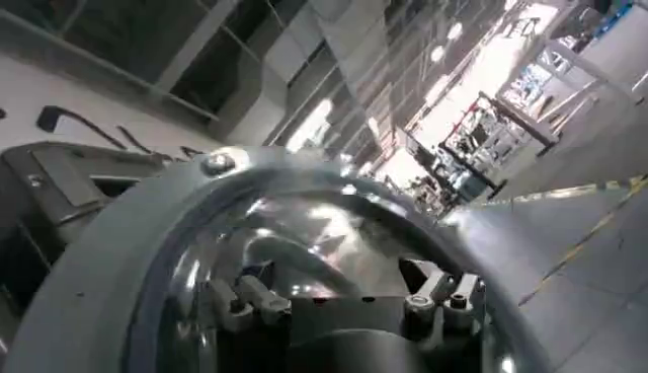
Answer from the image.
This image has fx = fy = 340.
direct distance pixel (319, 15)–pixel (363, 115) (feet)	12.3
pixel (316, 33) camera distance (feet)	17.1
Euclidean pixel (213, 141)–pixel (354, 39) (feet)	9.1
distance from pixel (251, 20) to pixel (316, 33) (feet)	4.0
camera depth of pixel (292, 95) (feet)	19.7
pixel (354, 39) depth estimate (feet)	17.6
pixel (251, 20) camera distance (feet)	14.2
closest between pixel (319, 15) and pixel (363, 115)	pixel (319, 15)
